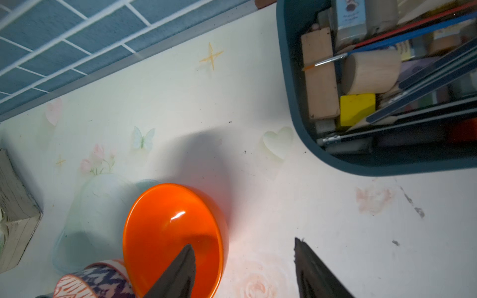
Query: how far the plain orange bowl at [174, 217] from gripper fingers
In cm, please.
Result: 13.4 centimeters
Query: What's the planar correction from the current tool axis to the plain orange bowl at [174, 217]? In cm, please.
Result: 8.0 centimeters left / 6.6 centimeters down
